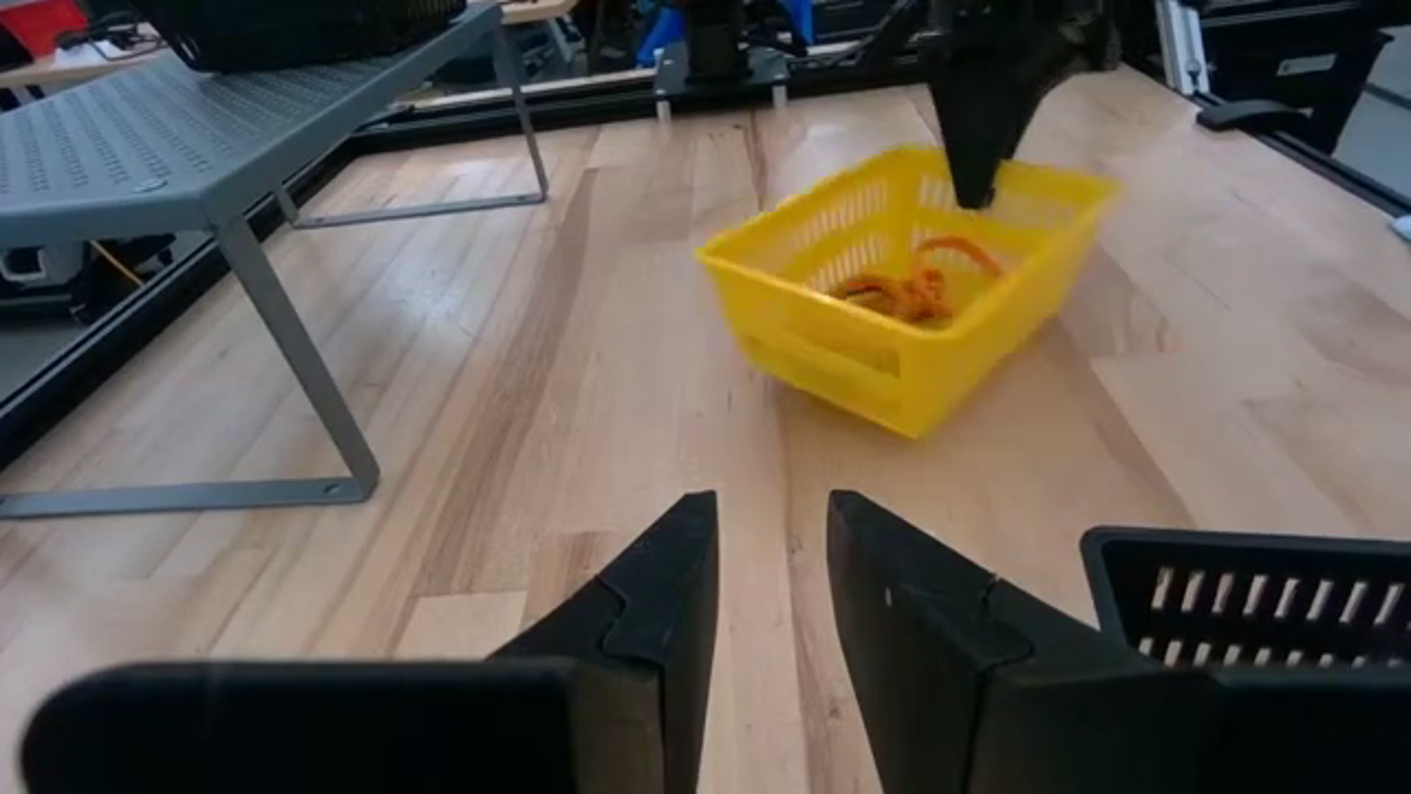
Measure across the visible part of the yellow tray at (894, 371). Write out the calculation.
Actual span ≈ 17.1 cm
Edges: (760, 365), (1113, 183)
Span in pixels = sqrt((1113 - 760)^2 + (365 - 183)^2) = 397 px
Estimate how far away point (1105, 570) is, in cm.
17.1
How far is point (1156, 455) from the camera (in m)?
0.265
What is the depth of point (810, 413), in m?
0.310
